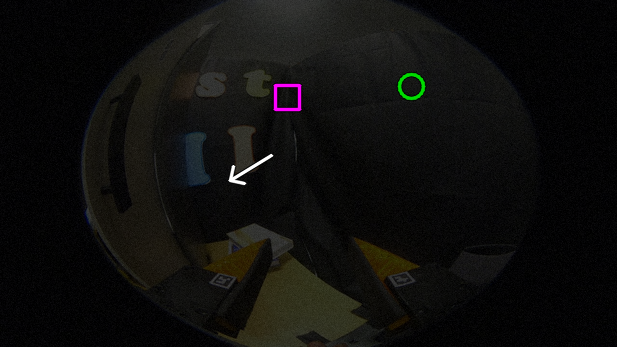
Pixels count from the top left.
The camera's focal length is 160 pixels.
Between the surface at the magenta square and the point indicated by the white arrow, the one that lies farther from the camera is the surface at the magenta square.
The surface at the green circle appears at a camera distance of 0.352 meters.
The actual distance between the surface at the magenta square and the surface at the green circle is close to 0.800 meters.
